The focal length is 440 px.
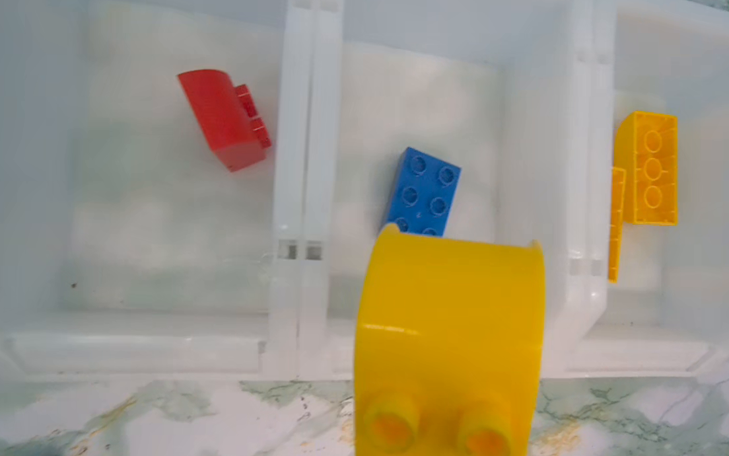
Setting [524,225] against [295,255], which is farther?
[524,225]

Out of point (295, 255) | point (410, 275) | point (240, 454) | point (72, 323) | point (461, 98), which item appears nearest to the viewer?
point (410, 275)

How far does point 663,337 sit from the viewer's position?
0.229 m

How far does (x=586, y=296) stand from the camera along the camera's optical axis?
180 millimetres

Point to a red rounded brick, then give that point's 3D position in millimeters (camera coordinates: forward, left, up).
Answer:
[224,118], at (204, 57, 43)

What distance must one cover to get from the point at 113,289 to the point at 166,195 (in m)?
0.049

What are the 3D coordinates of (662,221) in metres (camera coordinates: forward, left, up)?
(0.244, -0.180, 0.004)

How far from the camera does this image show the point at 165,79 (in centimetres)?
24.7

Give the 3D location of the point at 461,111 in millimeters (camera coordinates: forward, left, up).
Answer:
(261, -59, 64)

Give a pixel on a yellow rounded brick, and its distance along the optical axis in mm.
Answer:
[447, 332], 72 mm

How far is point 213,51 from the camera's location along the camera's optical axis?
0.821 feet

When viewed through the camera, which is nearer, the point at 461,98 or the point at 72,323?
the point at 72,323

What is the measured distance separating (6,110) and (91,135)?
0.051 meters

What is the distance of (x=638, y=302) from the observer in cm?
26.4

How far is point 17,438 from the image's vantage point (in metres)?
0.230

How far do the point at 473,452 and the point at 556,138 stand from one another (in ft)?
0.530

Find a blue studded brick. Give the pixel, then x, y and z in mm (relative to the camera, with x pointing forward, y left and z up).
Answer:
(424, 191), at (236, -34, 18)

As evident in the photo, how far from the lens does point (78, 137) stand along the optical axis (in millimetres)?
242

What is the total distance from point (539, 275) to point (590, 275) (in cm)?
12.7

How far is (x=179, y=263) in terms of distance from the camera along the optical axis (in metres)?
0.241
